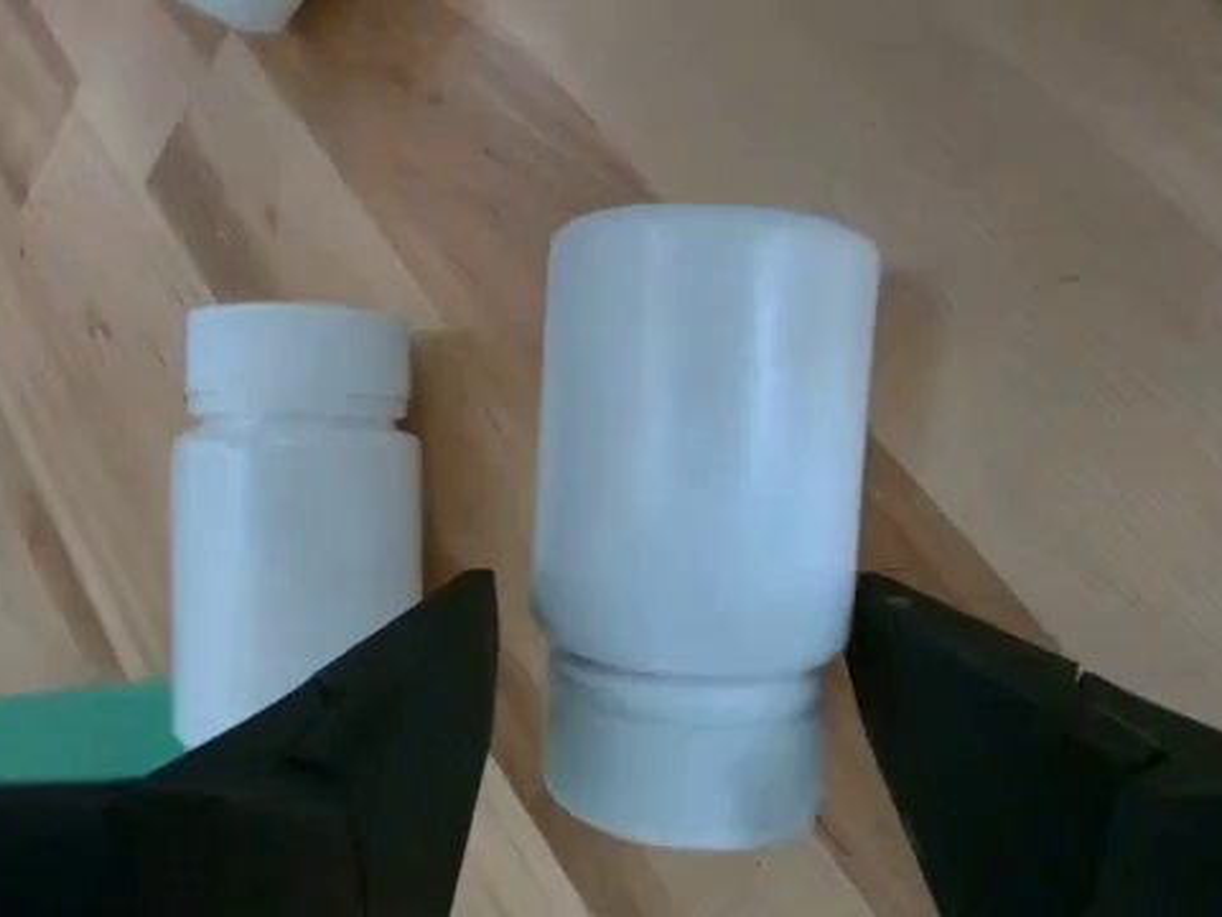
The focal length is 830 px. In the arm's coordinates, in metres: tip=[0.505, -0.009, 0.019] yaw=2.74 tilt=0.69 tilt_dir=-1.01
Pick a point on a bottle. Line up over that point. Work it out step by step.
Bottle: pixel (294, 462)
Where the gripper would land: (684, 599)
Error right in the image: about -0.056 m
Error up in the image: about 0.019 m
Image right, in the arm's axes = (cos(yaw), sin(yaw)) = (cos(2.74), sin(2.74)) = (-0.920, 0.391)
Image up, in the arm's axes = (-sin(yaw), cos(yaw)) = (-0.391, -0.920)
Move = error right * image right + error up * image up = -0.056 * (-0.920, 0.391) + 0.019 * (-0.391, -0.920) = (0.044, -0.039) m
New position = tip + move = (0.505, -0.009) + (0.044, -0.039) = (0.549, -0.048) m
Distance to move = sqrt(0.044^2 + (-0.039)^2) = 0.059 m
Lined up before the move (within 0.02 m)? 0.059 >= 0.02, so no
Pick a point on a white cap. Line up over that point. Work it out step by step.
White cap: pixel (288, 357)
Where the gripper would land: (684, 599)
Error right in the image: about -0.057 m
Error up in the image: about 0.034 m
Image right, in the arm's axes = (cos(yaw), sin(yaw)) = (cos(2.74), sin(2.74)) = (-0.920, 0.391)
Image up, in the arm's axes = (-sin(yaw), cos(yaw)) = (-0.391, -0.920)
Move = error right * image right + error up * image up = -0.057 * (-0.920, 0.391) + 0.034 * (-0.391, -0.920) = (0.039, -0.054) m
New position = tip + move = (0.505, -0.009) + (0.039, -0.054) = (0.544, -0.063) m
Distance to move = sqrt(0.039^2 + (-0.054)^2) = 0.067 m
Lined up before the move (within 0.02 m)? 0.067 >= 0.02, so no
